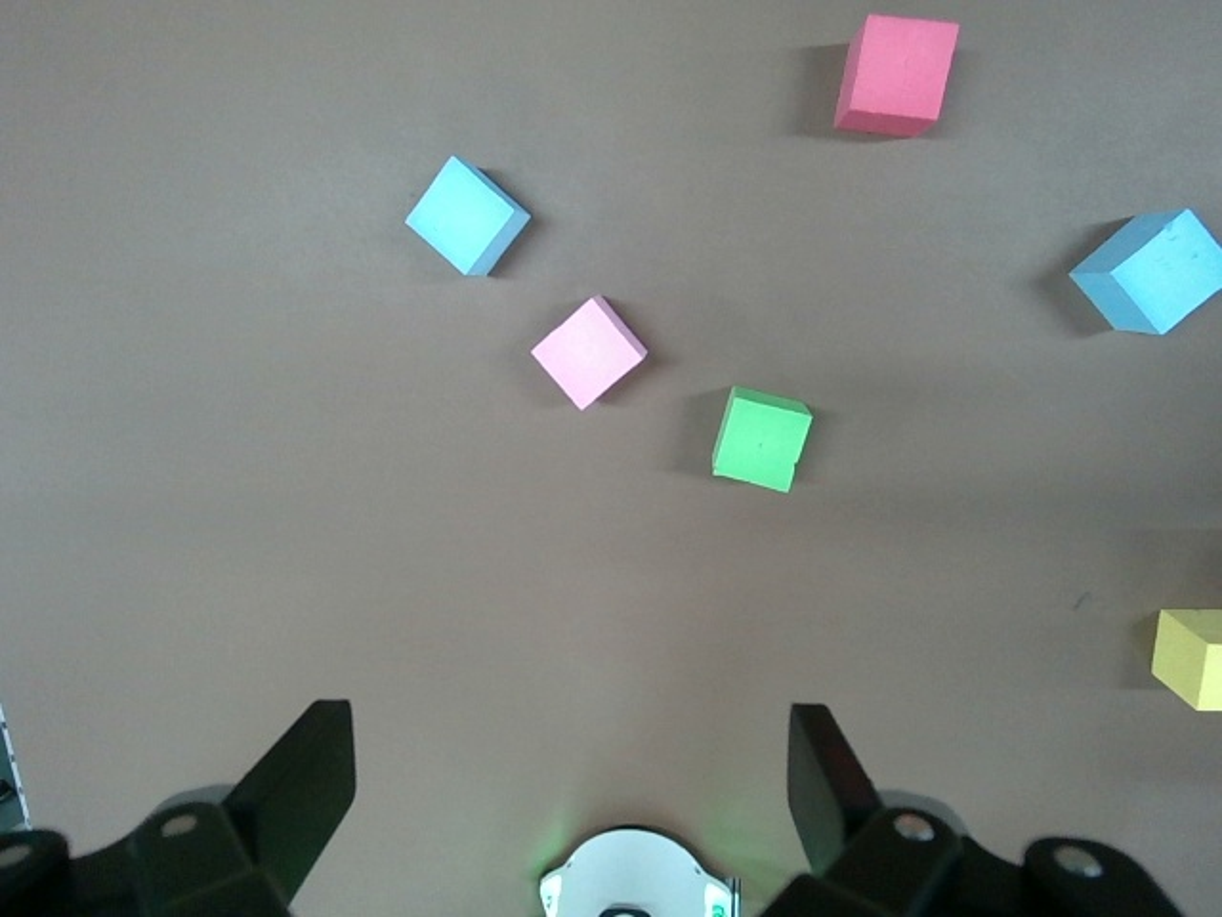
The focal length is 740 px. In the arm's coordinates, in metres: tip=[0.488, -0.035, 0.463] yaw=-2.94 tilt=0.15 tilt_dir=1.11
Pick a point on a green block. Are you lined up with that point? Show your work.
Green block: at (766, 428)
Spot straight below the gripper: (657, 424)
Error right in the picture ≈ 0.084 m
Error up in the picture ≈ 0.005 m
Picture right, in the arm's axes = (cos(yaw), sin(yaw)) = (cos(-2.94), sin(-2.94)) = (-0.980, -0.200)
Picture up, in the arm's axes = (-sin(yaw), cos(yaw)) = (0.200, -0.980)
Move = error right × picture right + error up × picture up = 0.084 × (-0.980, -0.200) + 0.005 × (0.200, -0.980) = (-0.081, -0.022) m
New position = tip + move = (0.488, -0.035) + (-0.081, -0.022) = (0.407, -0.057) m
Length of the move = √((-0.081)² + (-0.022)²) = 0.084 m
Lined up (within 0.02 m)? 0.084 ≥ 0.02, so no
